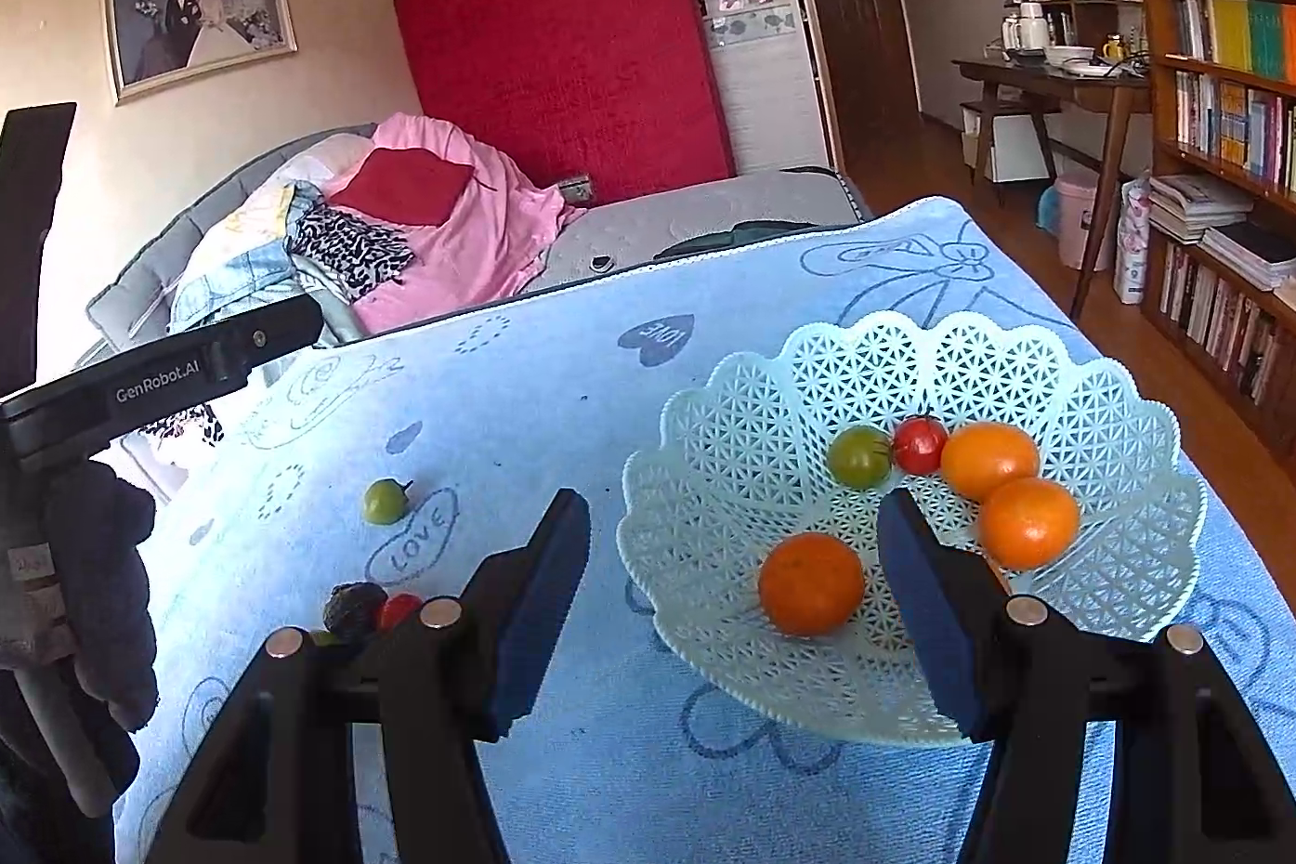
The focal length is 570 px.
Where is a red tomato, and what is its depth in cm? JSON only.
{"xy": [918, 441], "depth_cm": 24.4}
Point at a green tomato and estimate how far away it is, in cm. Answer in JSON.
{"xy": [861, 453], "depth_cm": 24.4}
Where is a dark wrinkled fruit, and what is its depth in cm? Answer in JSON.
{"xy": [350, 613], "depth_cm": 21.5}
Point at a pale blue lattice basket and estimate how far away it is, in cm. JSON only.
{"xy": [737, 475], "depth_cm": 25.0}
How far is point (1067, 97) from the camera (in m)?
1.316
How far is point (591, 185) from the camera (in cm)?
301.7
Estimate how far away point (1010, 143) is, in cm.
236.0
